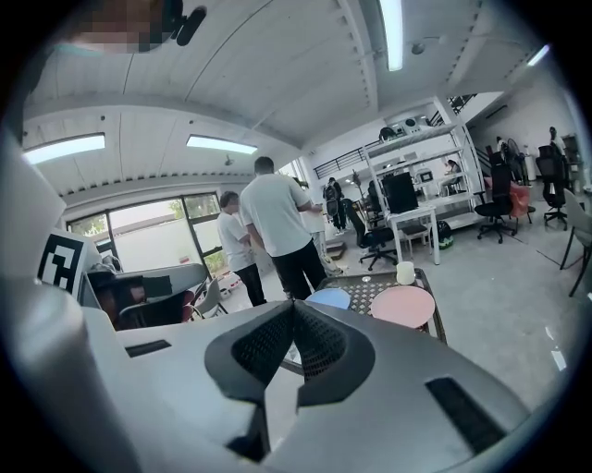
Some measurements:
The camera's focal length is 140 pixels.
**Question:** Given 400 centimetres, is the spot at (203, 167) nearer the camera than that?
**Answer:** yep

